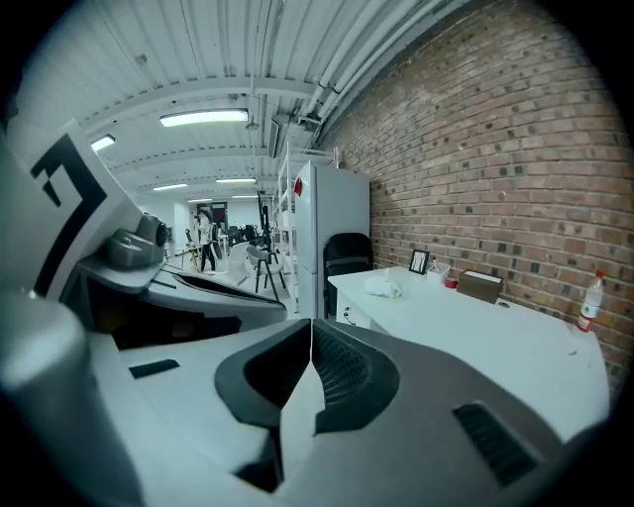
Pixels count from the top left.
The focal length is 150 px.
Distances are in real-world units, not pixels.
Measured point to point, point (336, 271) and point (426, 130) are 117.8 cm apart.
In camera coordinates, point (336, 271) has a depth of 113.6 cm.
The photo places point (305, 201) at a depth of 115.0 cm.
From where the picture was taken, point (334, 277) is about 87.2 cm away.
Compared with point (435, 199), point (331, 265) is farther from the lens by 38.6 cm.
Point (332, 232) appears at a camera distance of 114.0 cm.
The distance between the camera and point (426, 130) comes out to 67.2 cm.
Point (435, 199) and point (332, 232) sit about 73.5 cm from each other.
